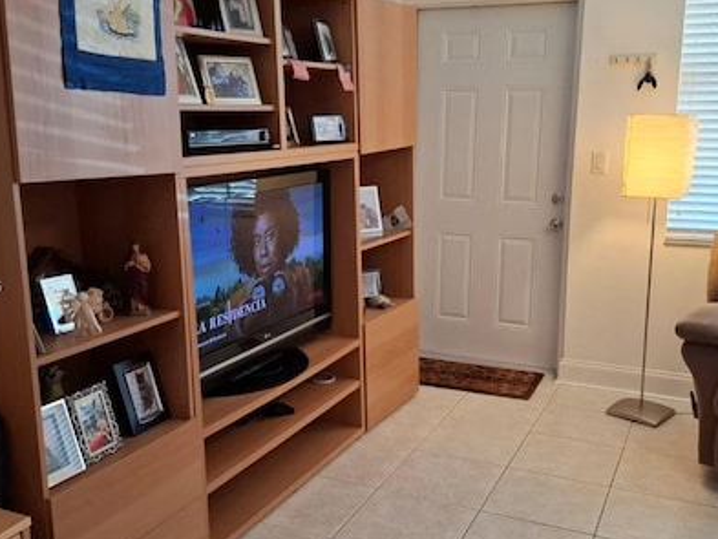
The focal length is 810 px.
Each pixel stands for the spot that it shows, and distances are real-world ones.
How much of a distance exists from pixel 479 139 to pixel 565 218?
2.05 ft

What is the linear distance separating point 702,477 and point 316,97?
2164 mm

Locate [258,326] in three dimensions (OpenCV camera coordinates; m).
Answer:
(-0.37, 0.21, 2.95)

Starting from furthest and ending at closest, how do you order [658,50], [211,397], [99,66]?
[658,50]
[211,397]
[99,66]

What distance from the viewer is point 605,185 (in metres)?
4.06

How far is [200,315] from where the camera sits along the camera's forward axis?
2.61m

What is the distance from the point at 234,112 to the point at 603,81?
6.64 ft

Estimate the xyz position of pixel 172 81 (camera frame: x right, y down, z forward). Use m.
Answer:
(-0.51, -0.51, 2.22)

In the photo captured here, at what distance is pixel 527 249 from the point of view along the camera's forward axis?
4378 mm

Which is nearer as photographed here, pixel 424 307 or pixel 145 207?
pixel 145 207

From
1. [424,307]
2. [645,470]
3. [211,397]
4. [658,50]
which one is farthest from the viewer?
[424,307]

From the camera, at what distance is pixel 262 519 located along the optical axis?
285cm

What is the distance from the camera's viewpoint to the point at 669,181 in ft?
11.6

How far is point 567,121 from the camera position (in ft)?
13.7

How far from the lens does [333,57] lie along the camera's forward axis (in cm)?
325

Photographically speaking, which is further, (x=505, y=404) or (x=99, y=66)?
(x=505, y=404)

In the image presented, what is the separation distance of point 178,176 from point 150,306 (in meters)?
0.39

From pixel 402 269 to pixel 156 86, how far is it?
6.61 ft

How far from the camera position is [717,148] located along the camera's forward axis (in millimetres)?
3898

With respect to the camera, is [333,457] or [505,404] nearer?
[333,457]

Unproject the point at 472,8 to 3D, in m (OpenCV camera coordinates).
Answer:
(0.59, -1.36, 4.27)

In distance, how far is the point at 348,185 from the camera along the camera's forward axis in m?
3.33

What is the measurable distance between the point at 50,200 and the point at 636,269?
9.45ft
